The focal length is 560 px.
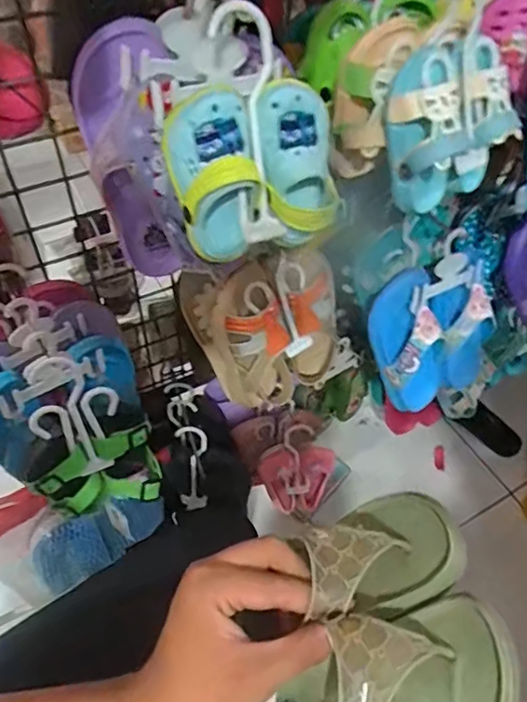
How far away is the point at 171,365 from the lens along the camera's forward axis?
861 millimetres

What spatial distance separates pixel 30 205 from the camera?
57.0 centimetres

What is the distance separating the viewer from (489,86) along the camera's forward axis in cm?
47.5

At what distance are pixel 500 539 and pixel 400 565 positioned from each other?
87.5 cm

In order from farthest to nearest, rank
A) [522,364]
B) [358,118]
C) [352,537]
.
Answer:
1. [522,364]
2. [358,118]
3. [352,537]

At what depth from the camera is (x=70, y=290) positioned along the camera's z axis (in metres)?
0.64

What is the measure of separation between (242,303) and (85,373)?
188 millimetres

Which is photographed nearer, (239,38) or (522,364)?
(239,38)

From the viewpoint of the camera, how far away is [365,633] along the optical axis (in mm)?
309

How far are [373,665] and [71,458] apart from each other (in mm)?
375

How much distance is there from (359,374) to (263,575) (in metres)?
0.67

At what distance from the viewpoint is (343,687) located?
297mm

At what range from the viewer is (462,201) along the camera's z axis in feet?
2.56

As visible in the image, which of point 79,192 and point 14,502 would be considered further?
point 14,502

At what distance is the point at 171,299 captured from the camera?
30.13 inches

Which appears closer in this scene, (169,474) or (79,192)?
(79,192)

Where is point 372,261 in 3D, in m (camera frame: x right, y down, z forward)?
(0.132, -0.109, 0.677)

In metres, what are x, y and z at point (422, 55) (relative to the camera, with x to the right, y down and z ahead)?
(0.129, -0.239, 0.451)

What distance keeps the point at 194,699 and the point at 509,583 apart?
0.93m

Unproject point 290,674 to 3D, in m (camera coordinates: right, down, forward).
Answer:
(0.015, 0.180, 0.310)

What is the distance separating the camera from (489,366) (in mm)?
964

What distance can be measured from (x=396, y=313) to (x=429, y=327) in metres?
0.04

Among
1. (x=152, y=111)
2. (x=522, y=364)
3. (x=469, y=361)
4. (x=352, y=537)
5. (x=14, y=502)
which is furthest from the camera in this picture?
(x=522, y=364)
